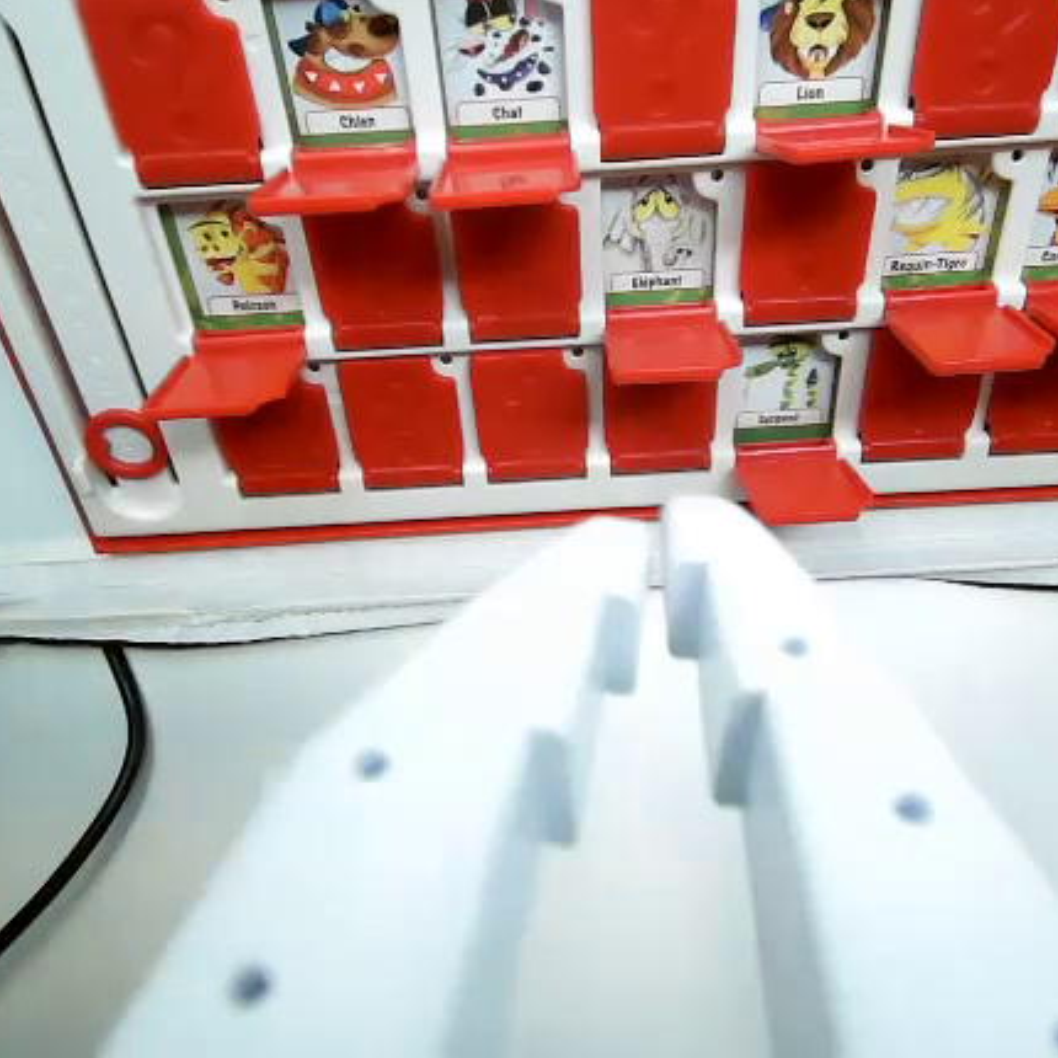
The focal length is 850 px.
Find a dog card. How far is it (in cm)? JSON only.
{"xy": [340, 55], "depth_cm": 17.3}
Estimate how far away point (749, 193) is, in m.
0.184
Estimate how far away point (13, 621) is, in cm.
23.4
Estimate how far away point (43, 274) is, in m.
0.191
